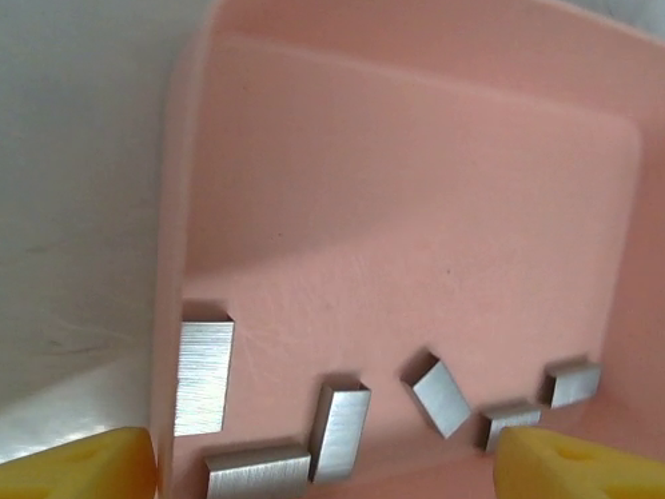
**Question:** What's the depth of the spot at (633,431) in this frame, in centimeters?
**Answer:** 19.3 cm

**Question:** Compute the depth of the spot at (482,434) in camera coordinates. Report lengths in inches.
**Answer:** 6.9 in

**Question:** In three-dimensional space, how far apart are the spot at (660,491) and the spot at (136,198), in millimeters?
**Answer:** 100 mm

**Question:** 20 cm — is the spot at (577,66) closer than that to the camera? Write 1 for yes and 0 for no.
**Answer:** 1

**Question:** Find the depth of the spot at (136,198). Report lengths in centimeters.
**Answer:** 10.5 cm

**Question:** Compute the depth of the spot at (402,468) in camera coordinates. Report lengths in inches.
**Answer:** 6.3 in

